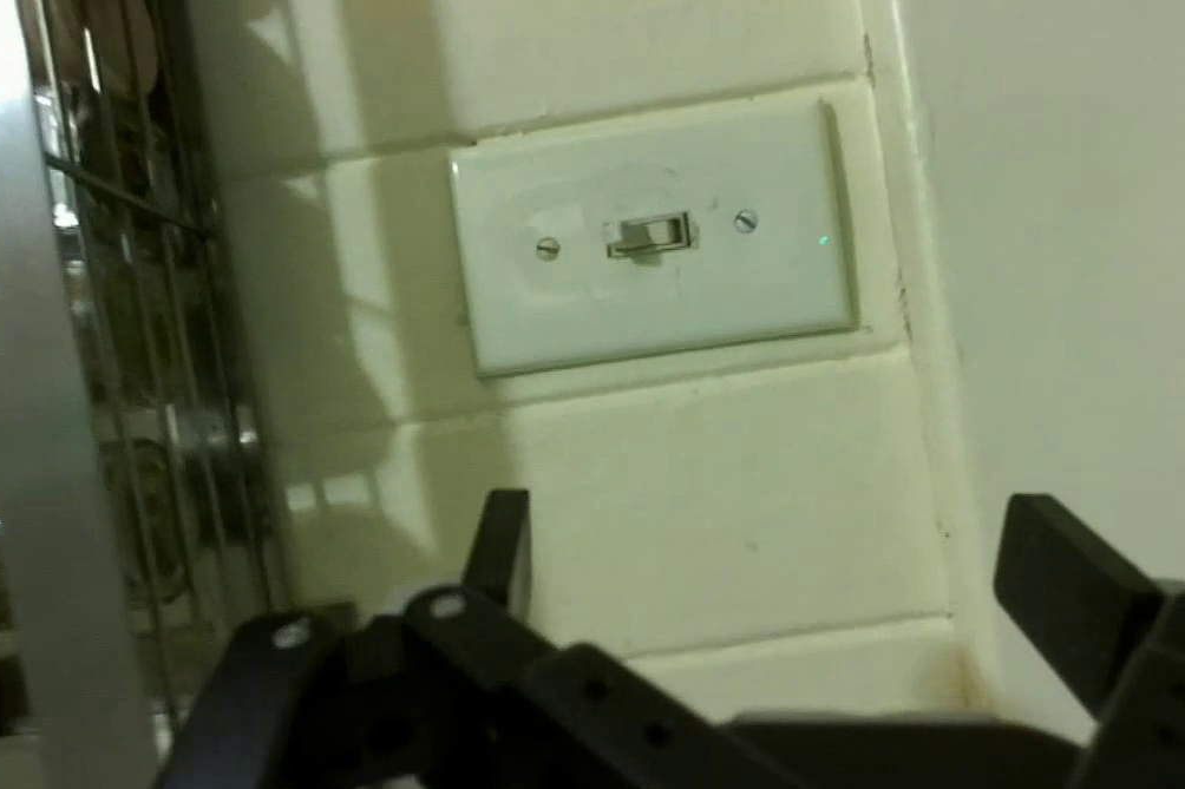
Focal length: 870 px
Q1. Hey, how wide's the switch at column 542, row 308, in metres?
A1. Roughly 0.074 m.

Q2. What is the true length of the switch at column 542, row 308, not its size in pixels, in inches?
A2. About 4.7 in.

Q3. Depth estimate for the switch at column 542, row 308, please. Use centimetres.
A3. The depth is 26.5 cm.

